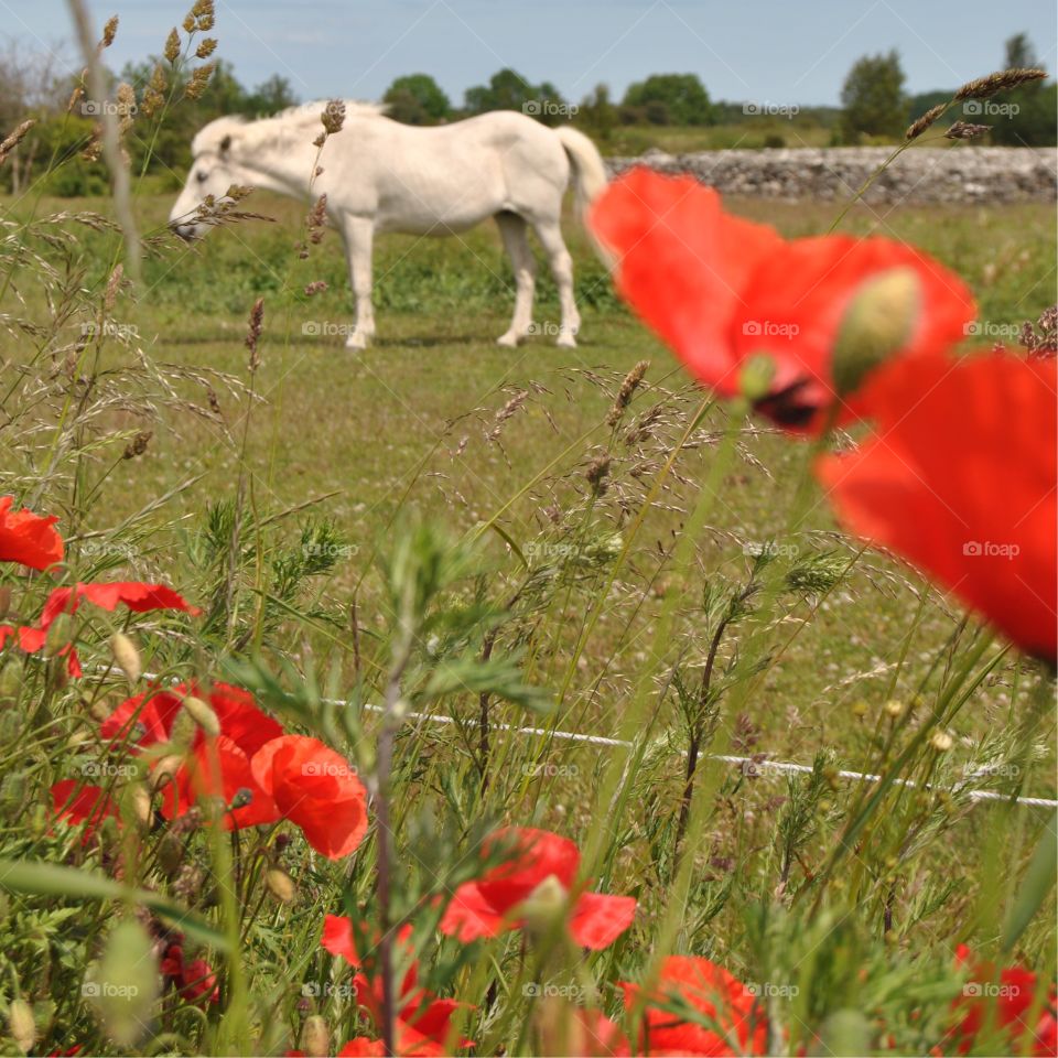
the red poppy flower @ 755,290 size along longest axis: 2.7 inches
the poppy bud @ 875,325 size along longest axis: 1.0 inches
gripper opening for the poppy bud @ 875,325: 0.5 inches
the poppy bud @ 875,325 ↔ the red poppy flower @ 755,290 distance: 0.9 inches
